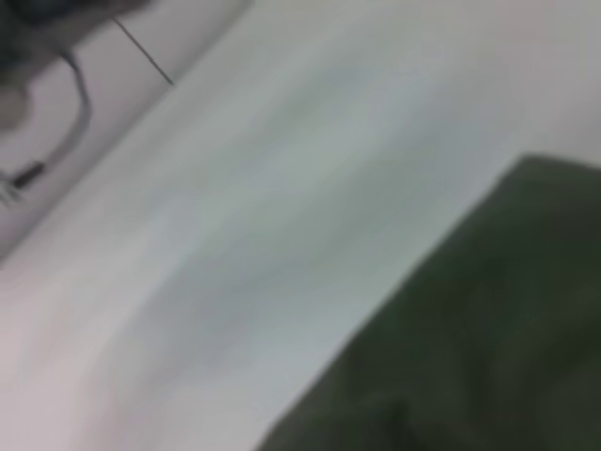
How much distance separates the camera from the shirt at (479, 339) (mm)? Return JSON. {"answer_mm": 251}
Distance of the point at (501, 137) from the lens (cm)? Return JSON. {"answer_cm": 34.3}
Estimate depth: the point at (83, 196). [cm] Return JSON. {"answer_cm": 73.2}
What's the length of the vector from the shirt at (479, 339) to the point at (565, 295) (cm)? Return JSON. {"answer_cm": 4.1}
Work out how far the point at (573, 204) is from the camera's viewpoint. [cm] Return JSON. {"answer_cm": 27.5}
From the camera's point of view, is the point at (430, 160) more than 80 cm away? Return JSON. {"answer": false}
